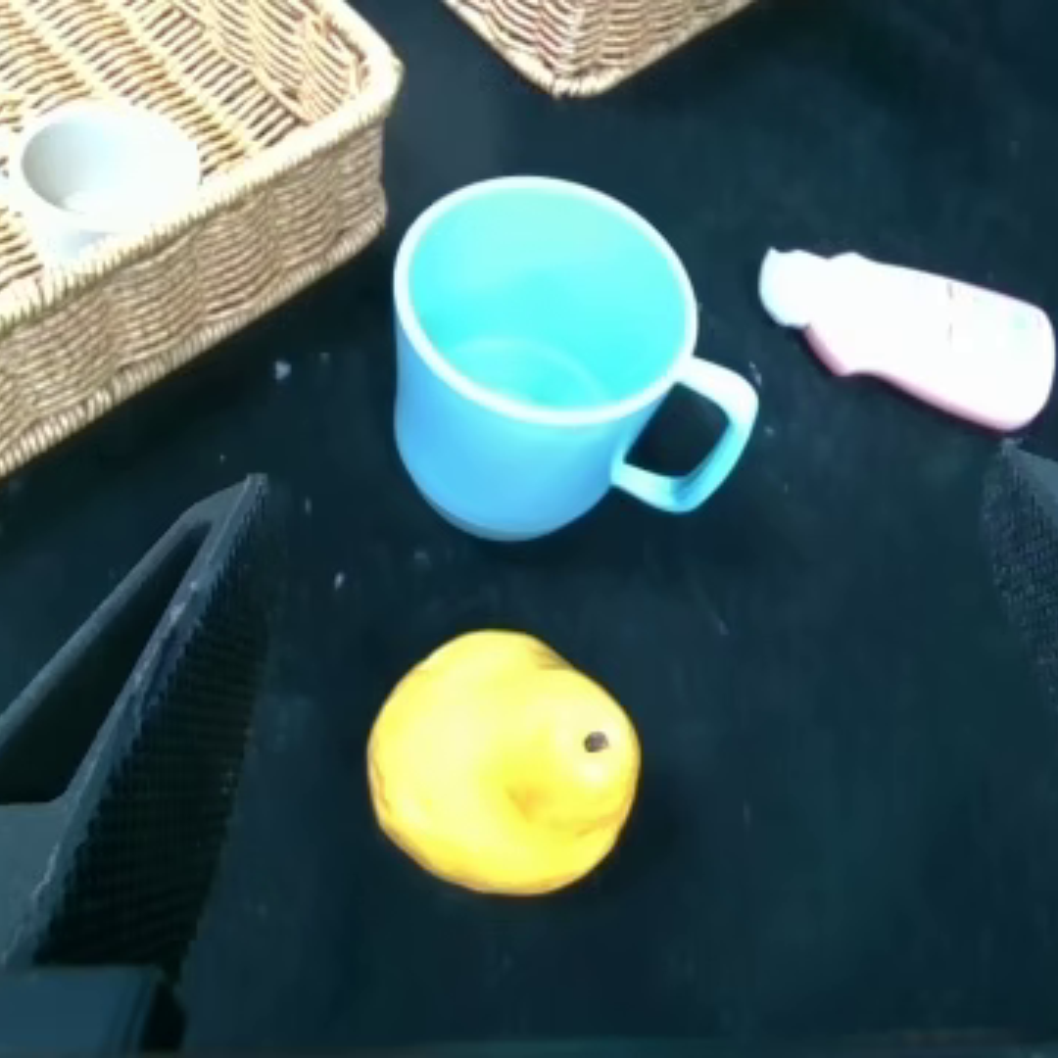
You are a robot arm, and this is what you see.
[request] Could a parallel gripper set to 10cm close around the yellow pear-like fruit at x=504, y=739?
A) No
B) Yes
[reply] B
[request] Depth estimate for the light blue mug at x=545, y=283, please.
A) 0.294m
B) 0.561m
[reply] A
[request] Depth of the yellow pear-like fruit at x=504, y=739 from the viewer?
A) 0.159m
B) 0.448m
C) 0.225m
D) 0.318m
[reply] C
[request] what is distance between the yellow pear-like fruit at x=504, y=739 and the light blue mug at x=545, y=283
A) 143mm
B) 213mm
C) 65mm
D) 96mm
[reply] A
